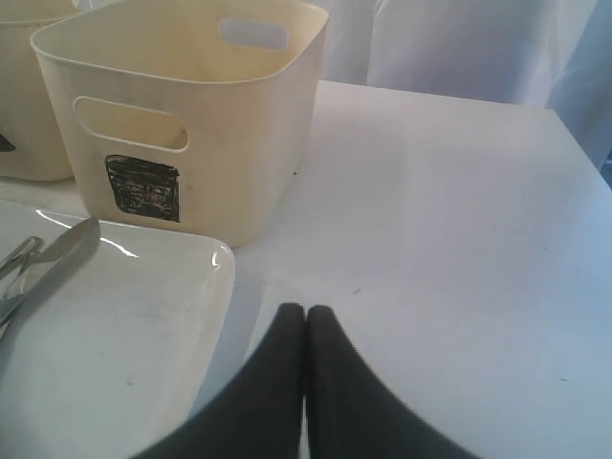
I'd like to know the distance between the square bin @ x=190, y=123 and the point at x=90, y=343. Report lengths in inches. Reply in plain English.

The square bin @ x=190, y=123 and the point at x=90, y=343 are 6.0 inches apart.

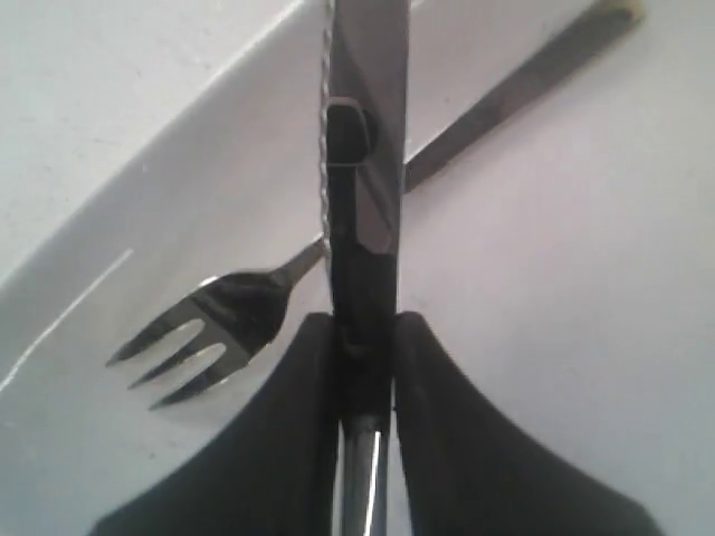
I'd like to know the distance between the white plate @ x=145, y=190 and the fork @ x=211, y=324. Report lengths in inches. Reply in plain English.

The white plate @ x=145, y=190 and the fork @ x=211, y=324 are 1.8 inches apart.

